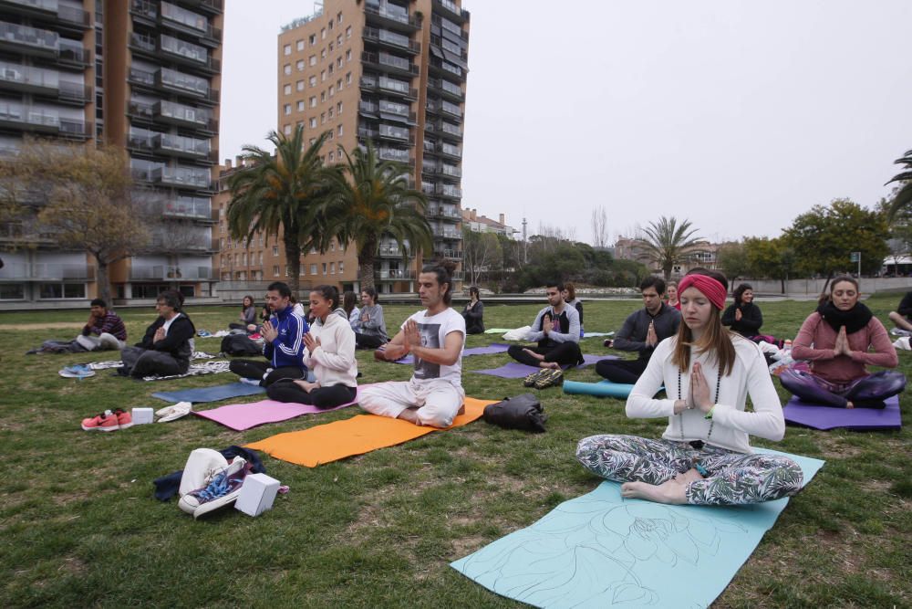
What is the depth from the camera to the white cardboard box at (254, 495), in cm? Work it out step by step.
Opposite edges: (265, 474), (248, 515)
Actual size across the line of sight ~ 29.6 cm
Size in the image = sqrt((265 - 248)**2 + (515 - 474)**2) = 44 px
Focal length ~ 540 px
Distance = focal length * actual size / size in the image = 540 * 29.6 / 44 = 363.3 cm
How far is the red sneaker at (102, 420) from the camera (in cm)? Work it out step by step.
Opposite edges: (80, 427), (117, 418)
Actual size across the line of sight ~ 39.6 cm
Size in the image = sqrt((117 - 80)**2 + (427 - 418)**2) = 38 px
Distance = focal length * actual size / size in the image = 540 * 39.6 / 38 = 562.7 cm
